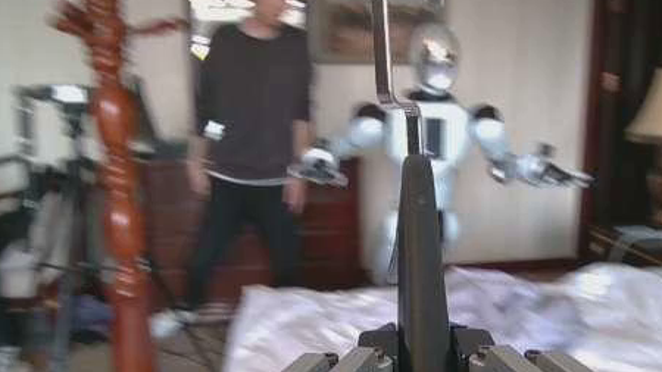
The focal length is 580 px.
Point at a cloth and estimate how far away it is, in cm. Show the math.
Position in the image: (255, 87)
Endpoints: (251, 179), (256, 39)
Apparent span = √((256 - 251)² + (179 - 39)²) = 140 px
Real span ≈ 55.8 cm
Depth = focal length × real span / apparent span = 580 × 55.8 / 140 = 231.2 cm
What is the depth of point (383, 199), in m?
3.744
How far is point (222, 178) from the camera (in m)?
2.419
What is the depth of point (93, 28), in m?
1.105
